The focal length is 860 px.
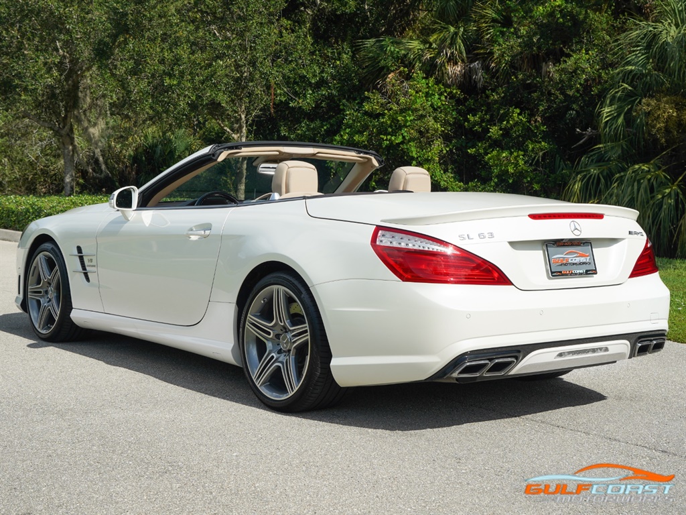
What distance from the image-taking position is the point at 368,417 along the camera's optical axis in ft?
15.0

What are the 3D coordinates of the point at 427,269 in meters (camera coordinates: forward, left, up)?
(4.06, -0.40, -0.06)

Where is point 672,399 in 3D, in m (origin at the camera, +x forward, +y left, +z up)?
(5.11, -1.95, -0.84)

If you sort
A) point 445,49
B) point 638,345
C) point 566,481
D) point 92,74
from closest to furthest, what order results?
point 566,481 → point 638,345 → point 445,49 → point 92,74

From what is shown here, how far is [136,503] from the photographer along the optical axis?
331 centimetres

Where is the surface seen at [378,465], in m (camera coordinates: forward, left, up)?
(3.77, -0.16, -0.91)

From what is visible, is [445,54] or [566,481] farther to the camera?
[445,54]

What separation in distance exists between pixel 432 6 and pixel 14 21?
10485mm

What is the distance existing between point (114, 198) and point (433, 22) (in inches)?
563

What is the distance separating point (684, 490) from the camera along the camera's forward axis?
349 cm

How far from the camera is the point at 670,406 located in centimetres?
492

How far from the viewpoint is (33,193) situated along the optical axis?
1248 inches

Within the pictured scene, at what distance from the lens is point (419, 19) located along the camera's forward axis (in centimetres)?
2103

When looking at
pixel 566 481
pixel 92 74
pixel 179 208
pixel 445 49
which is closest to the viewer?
pixel 566 481

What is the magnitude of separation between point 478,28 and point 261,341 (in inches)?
566

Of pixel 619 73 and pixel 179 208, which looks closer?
pixel 179 208

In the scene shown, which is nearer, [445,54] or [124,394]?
[124,394]

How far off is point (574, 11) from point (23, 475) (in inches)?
608

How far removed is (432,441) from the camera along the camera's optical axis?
13.6 feet

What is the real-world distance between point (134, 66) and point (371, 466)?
19.0 meters

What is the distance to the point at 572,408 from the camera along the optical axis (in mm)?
4828

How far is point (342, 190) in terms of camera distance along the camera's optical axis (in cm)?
625

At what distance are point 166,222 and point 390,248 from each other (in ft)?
6.47
